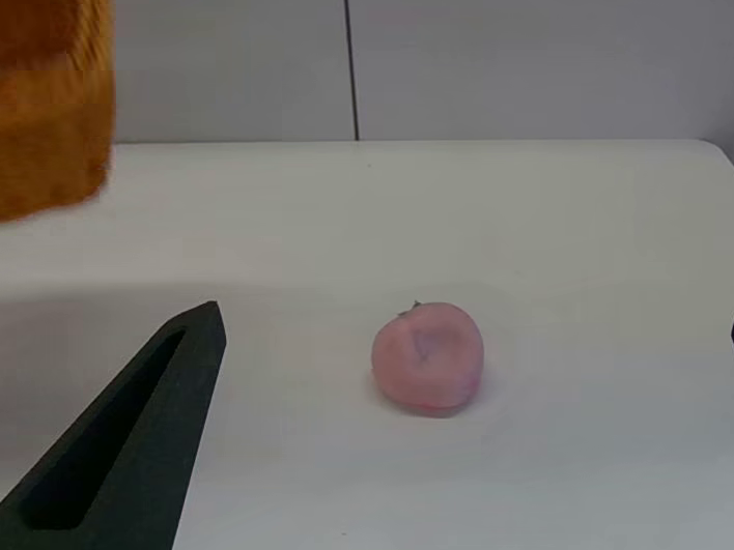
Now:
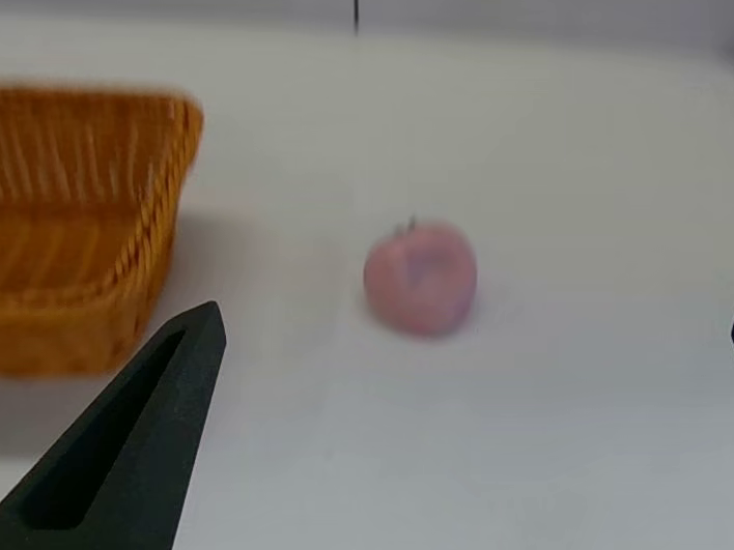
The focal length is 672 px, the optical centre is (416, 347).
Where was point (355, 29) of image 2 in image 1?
[354, 139]
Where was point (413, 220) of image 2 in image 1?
[417, 303]
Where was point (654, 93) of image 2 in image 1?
[644, 176]
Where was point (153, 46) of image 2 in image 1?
[165, 165]
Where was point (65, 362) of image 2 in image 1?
hidden
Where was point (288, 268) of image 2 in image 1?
[295, 357]
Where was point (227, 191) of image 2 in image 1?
[235, 288]
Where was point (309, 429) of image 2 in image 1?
[319, 513]
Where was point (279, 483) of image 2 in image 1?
out of view
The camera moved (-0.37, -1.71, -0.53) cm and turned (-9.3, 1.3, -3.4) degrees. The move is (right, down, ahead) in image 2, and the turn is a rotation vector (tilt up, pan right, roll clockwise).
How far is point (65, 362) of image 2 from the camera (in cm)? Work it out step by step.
Same point in image 1: hidden, so can't triangulate
Depth by eye: about 33.9 cm
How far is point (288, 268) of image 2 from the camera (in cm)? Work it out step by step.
Same point in image 1: (295, 357)
Lens distortion: small
Without the rotation = (295, 357) rotated by (9.3, -1.3, 3.4) degrees = (281, 239)
Parallax in y = 239 - 268 = -29 px
Pixels from centre = 239 - 347 = -108 px
Depth = (focal length * move down - pixels from centre * move ahead) / parallax = (672 * (-1.71) - (-108) * (-0.53)) / (-29) = (-1149.12 - 57.24) / (-29) = -1206.36 / (-29) = 41.6 cm
